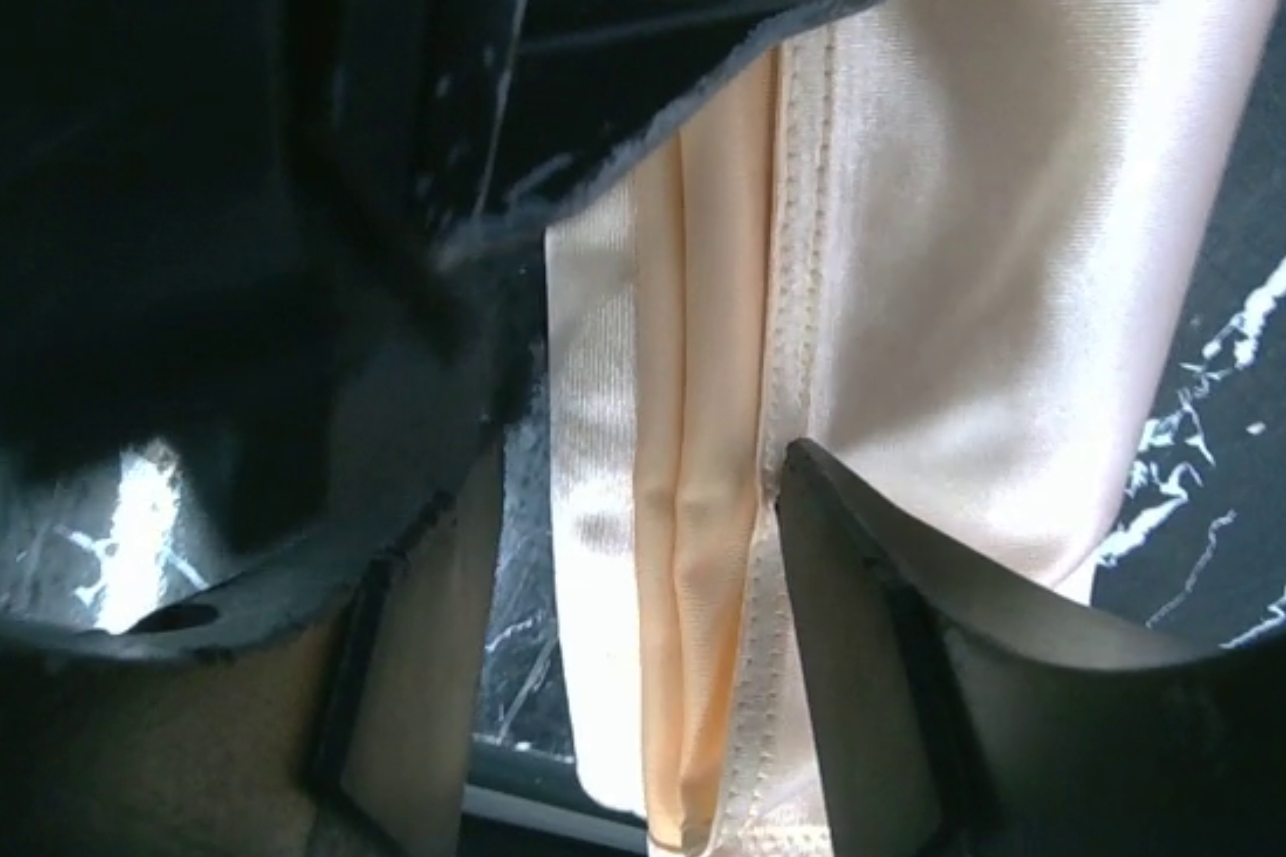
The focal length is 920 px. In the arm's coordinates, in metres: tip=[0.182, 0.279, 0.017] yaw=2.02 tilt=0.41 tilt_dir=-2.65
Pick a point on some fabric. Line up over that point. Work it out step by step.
Fabric: at (912, 249)
Spot straight below the gripper: (633, 459)
Gap right in the picture ≈ 0.040 m
Gap up in the picture ≈ 0.037 m
Picture right, in the arm's axes = (cos(yaw), sin(yaw)) = (cos(2.02), sin(2.02)) = (-0.434, 0.901)
Picture up, in the arm's axes = (-sin(yaw), cos(yaw)) = (-0.901, -0.434)
Move = gap right * picture right + gap up * picture up = 0.040 * (-0.434, 0.901) + 0.037 * (-0.901, -0.434) = (-0.051, 0.020) m
Target = tip + move = (0.182, 0.279) + (-0.051, 0.020) = (0.131, 0.299) m
Length of the move = sqrt((-0.051)^2 + 0.020^2) = 0.055 m
Lined up before the move (within 0.02 m)? 0.055 >= 0.02, so no
